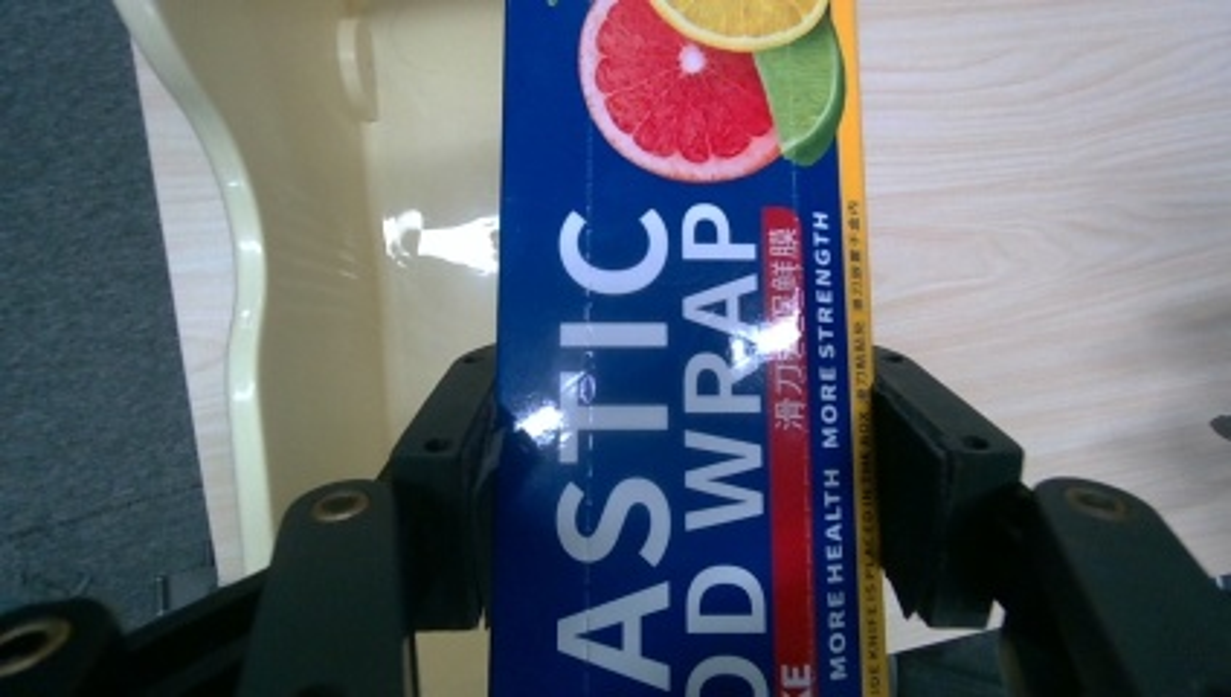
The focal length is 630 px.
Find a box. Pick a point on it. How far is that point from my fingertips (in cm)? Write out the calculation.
Where the fingertips would meet: at (669, 390), depth ≈ 11.4 cm
Box: at (689, 573), depth ≈ 8.3 cm
Forward = object depth - fingertip depth = 8.3 - 11.4 = -3.1 cm
Right of the fingertips ≈ 0.0 cm
Down from the fingertips ≈ 2.2 cm
Straight-line distance = √(forward² + right² + down²) = √((-3.1)² + 0.0² + 2.2²) = 3.8 cm
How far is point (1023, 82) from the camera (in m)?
0.41
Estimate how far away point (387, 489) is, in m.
0.07
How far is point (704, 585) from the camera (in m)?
0.08
